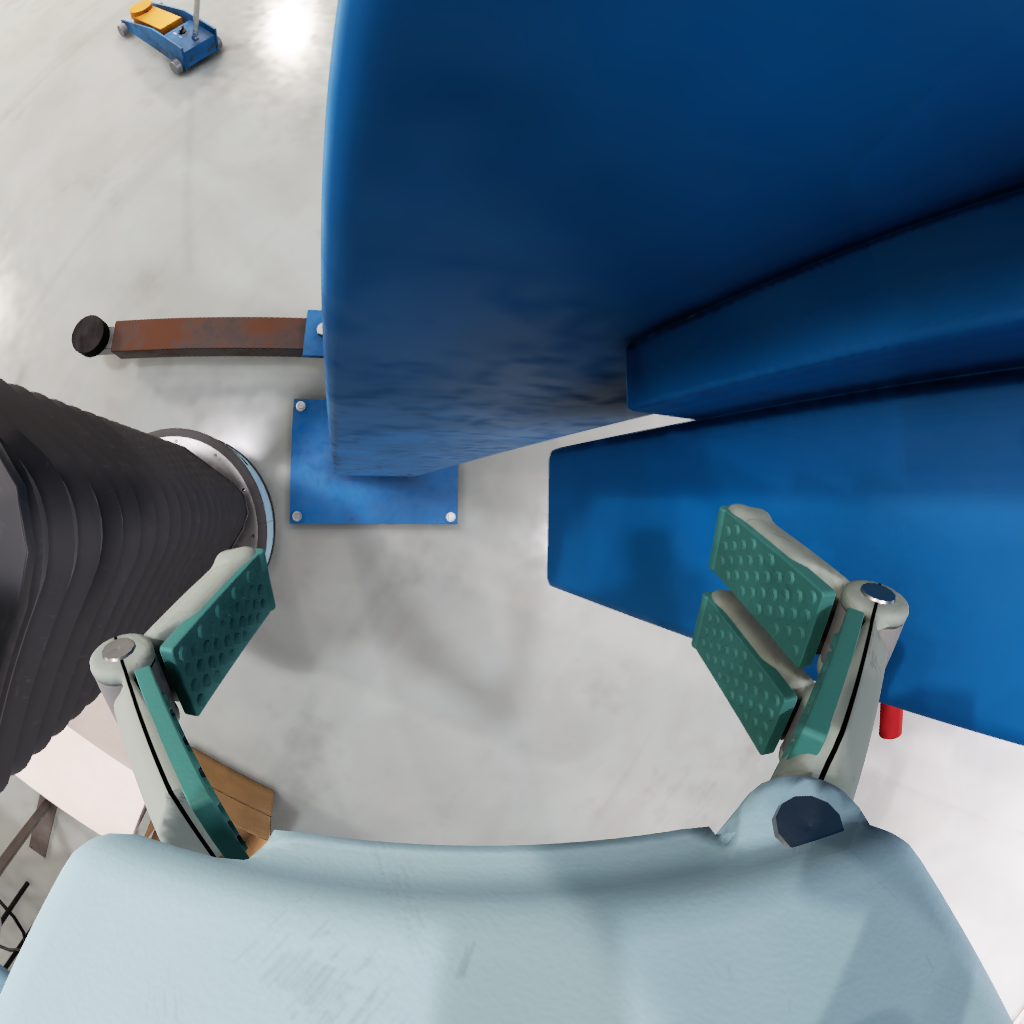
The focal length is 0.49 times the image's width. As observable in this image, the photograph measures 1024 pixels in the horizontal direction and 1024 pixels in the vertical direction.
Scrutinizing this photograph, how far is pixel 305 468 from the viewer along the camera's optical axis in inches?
52.58

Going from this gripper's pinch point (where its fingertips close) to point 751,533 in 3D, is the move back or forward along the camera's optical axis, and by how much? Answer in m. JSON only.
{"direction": "back", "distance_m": 0.022}

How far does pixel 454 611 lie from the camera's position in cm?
151.5

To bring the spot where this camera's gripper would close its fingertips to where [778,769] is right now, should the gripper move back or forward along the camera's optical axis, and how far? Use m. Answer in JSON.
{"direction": "back", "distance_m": 0.078}

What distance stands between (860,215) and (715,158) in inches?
1.64

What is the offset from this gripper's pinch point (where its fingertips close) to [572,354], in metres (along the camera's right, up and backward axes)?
(0.034, 0.091, -0.093)

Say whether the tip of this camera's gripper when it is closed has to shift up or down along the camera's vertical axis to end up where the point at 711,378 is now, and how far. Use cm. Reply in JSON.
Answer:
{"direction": "up", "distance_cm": 6.2}

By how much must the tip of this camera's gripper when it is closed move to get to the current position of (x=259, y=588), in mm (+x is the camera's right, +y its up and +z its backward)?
(-60, -2, 11)

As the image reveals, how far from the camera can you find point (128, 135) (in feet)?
3.38

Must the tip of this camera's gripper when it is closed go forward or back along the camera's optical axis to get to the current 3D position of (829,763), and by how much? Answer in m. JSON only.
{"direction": "back", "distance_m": 0.082}

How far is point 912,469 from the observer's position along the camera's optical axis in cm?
10.9

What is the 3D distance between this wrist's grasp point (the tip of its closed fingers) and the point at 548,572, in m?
0.22

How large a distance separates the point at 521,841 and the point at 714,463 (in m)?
1.92

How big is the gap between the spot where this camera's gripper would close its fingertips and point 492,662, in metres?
1.51

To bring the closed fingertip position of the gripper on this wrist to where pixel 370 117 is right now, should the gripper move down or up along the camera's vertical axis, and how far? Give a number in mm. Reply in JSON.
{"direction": "up", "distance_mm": 90}

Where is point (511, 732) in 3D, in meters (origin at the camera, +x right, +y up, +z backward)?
(-0.002, -0.754, -1.592)

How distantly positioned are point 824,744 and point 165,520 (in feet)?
2.17

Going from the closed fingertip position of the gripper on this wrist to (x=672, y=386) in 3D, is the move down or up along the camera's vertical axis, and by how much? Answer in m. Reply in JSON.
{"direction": "up", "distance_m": 0.064}

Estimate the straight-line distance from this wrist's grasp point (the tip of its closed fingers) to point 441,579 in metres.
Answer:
1.40

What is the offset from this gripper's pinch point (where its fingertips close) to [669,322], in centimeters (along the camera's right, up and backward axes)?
(6.6, 9.0, -4.3)
